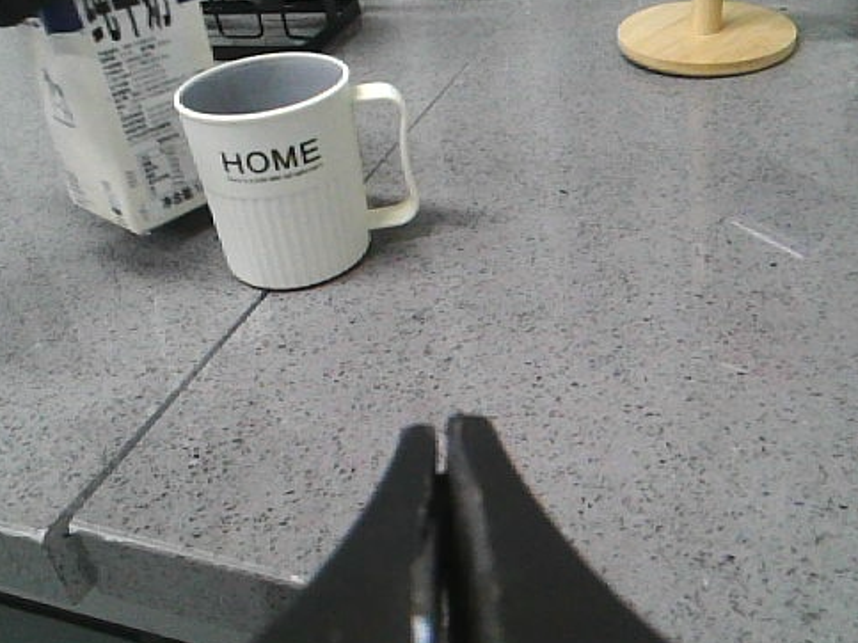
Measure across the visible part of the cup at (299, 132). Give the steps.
Physical size ≈ 11.5 cm
Edges: (273, 54), (345, 270)
Size in the image = √((345 − 273)² + (270 − 54)²) = 228 px
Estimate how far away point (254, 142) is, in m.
0.387
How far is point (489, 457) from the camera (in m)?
0.101
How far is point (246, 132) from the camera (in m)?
0.384
